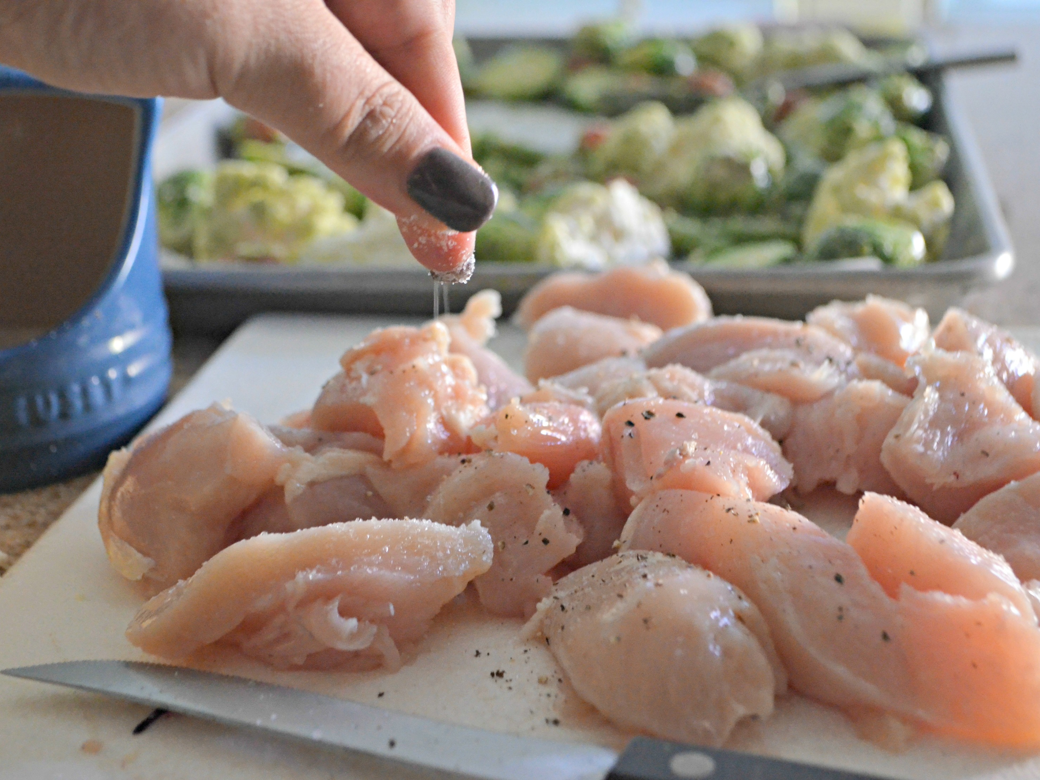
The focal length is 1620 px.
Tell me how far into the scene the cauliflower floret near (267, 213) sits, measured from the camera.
Approximately 24.1 in
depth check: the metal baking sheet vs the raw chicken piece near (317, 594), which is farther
The metal baking sheet
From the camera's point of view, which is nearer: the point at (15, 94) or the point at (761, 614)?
The point at (761, 614)
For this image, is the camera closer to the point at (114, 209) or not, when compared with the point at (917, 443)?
No
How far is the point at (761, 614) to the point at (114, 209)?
Approximately 8.8 in
